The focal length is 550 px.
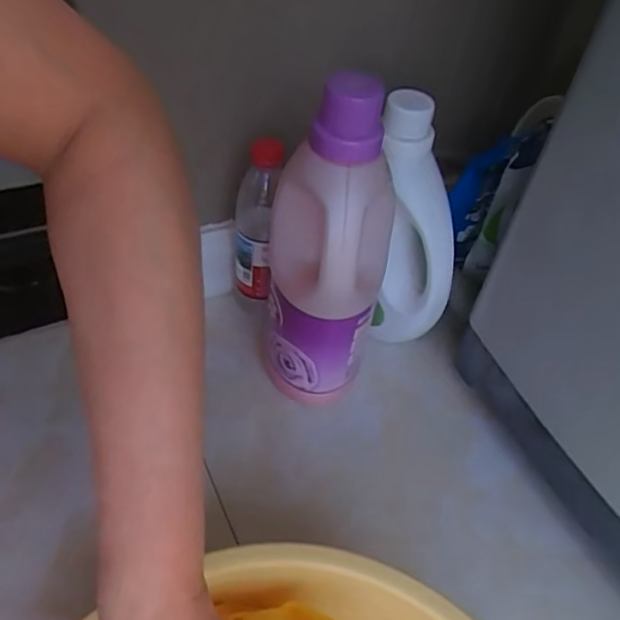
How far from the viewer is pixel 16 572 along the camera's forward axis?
46.1 cm

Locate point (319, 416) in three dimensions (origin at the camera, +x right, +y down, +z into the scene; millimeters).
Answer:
(10, 113, 582)

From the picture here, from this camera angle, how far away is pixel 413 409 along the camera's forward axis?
60.7cm

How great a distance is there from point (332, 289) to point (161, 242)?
9.96 inches

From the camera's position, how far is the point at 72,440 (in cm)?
53.3

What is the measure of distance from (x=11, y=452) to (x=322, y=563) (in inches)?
13.33

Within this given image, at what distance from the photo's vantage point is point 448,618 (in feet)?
1.13

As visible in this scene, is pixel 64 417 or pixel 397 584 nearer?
pixel 397 584

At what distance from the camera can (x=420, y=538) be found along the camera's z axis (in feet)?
1.73

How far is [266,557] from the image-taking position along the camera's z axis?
1.180 feet

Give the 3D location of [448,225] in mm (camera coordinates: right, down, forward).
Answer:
(139, -85, 551)

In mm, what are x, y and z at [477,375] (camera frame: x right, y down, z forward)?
(179, 71, 589)

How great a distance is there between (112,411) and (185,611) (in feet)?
0.26

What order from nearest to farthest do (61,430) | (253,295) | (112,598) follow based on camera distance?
(112,598) → (61,430) → (253,295)

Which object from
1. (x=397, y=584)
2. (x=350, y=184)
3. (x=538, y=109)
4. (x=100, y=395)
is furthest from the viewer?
(x=538, y=109)

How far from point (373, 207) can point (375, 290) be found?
0.09 meters

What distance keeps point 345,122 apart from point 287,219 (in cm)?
10.2

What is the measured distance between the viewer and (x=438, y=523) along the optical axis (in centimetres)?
53.4

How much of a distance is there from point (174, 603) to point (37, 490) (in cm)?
37.2

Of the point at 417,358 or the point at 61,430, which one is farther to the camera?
the point at 417,358

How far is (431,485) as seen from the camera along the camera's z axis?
54.9cm

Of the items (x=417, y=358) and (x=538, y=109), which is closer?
(x=417, y=358)

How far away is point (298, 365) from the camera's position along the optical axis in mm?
543
